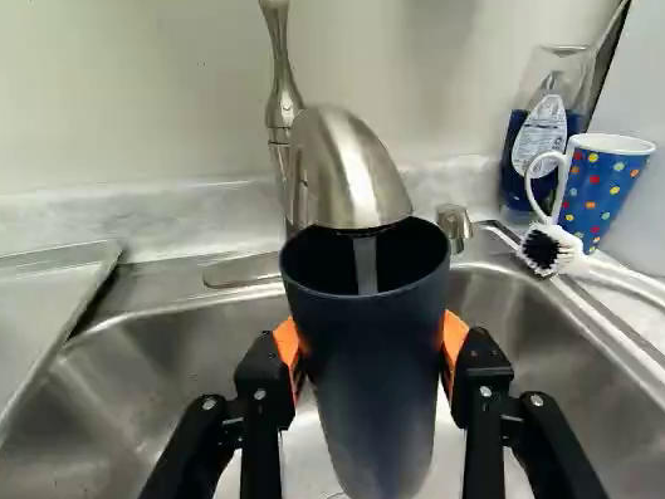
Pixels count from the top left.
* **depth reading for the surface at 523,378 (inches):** 14.3
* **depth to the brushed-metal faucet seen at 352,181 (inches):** 5.6
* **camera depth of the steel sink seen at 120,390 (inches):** 14.0
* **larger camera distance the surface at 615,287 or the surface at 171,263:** surface at 171,263
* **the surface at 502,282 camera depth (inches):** 14.2
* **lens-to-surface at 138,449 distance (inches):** 15.1
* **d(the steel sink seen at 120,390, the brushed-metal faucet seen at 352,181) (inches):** 14.8
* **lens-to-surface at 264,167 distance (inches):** 17.4
